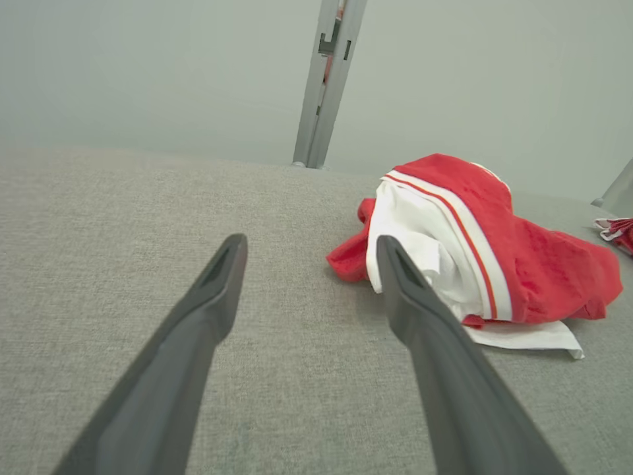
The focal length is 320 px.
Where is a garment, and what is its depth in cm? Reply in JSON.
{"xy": [472, 257], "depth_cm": 21.8}
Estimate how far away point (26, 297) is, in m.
0.19
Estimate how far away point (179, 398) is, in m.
0.06
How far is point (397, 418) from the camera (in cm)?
17.9
